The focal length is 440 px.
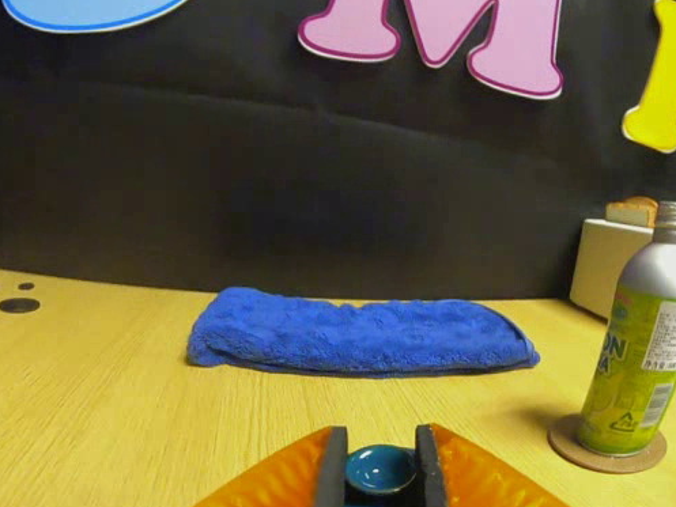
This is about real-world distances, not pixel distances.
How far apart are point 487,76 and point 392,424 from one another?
45.5 centimetres

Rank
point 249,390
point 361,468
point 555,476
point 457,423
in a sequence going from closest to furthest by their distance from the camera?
1. point 361,468
2. point 555,476
3. point 457,423
4. point 249,390

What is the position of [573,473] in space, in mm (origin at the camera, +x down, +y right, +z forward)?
(156, 138, 205)

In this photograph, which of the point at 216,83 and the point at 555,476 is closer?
the point at 555,476

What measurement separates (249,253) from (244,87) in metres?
0.219

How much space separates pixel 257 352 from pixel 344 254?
0.223 metres

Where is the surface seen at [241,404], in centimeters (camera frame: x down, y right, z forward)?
(12.2, -7.1, 28.9)

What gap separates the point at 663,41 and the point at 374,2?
1.585ft

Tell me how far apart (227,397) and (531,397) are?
237mm

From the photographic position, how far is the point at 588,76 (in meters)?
0.489

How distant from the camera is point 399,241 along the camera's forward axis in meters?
0.538

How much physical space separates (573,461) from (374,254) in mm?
369

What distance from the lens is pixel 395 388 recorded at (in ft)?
1.089

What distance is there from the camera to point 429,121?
489 mm

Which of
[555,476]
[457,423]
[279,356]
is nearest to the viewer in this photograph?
[555,476]

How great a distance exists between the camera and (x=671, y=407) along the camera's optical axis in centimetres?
26.9

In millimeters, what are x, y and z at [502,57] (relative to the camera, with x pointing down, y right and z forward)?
(-280, 202, 467)

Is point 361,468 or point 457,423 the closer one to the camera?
point 361,468

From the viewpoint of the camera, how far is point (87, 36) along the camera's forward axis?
1.243ft

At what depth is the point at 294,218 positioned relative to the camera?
1.665ft

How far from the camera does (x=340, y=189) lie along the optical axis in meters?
0.503

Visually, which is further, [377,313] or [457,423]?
[377,313]

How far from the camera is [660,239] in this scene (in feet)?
0.670
